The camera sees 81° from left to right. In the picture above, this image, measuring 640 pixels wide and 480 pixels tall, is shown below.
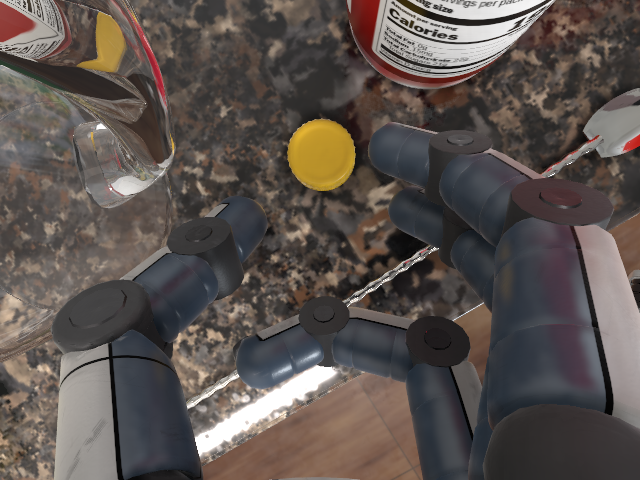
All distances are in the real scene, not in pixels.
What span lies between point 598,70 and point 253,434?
0.795ft

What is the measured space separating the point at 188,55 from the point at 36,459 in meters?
0.226

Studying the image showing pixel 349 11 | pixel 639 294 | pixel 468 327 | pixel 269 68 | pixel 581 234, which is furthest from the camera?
pixel 468 327

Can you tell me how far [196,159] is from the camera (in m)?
0.186

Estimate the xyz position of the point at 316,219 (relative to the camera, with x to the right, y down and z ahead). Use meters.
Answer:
(-0.002, -0.010, 0.184)

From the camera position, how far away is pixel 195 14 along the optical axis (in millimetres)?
182

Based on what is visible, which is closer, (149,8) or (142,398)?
(142,398)

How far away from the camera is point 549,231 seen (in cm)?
6.5

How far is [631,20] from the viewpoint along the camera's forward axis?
0.170m

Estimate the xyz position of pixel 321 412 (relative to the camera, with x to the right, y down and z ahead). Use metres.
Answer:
(0.005, 0.521, 1.127)

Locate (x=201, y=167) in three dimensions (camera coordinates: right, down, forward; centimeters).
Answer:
(-5.9, -3.6, 18.6)

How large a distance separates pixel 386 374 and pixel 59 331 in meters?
0.084

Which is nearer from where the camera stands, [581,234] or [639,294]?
[581,234]

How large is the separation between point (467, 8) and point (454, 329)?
92 mm

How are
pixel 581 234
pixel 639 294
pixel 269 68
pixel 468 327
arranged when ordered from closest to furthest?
pixel 581 234 < pixel 269 68 < pixel 639 294 < pixel 468 327

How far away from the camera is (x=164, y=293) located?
0.317 feet

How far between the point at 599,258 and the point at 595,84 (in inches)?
6.31

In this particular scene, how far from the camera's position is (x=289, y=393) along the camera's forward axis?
19.0cm

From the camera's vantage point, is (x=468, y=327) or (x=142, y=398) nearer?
(x=142, y=398)

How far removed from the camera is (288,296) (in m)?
0.187

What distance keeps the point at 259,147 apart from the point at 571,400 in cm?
16.6

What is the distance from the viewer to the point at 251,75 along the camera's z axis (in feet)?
0.596

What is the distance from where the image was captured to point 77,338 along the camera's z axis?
82mm
